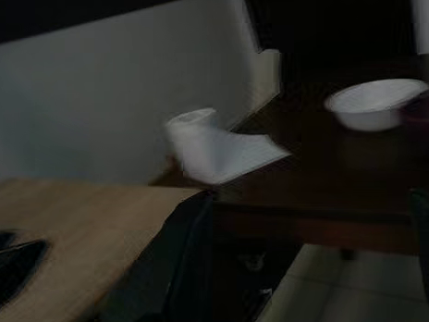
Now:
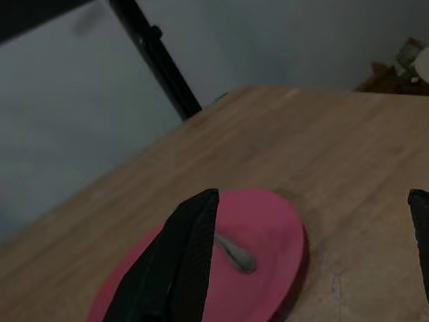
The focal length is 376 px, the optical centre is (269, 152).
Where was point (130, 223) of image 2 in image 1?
out of view
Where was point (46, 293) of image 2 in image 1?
out of view
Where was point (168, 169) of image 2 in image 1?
out of view
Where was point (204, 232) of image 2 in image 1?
on the gripper
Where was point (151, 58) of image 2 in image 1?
out of view
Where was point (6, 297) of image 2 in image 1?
out of view
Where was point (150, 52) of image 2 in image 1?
out of view
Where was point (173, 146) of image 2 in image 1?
out of view
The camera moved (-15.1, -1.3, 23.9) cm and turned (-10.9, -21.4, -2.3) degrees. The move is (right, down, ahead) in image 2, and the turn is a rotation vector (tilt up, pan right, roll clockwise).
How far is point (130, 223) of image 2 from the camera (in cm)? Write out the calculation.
In image 1: out of view, so can't triangulate
Estimated depth ≈ 49.5 cm
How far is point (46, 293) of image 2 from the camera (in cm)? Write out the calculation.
In image 1: out of view, so can't triangulate
Estimated depth ≈ 43.6 cm
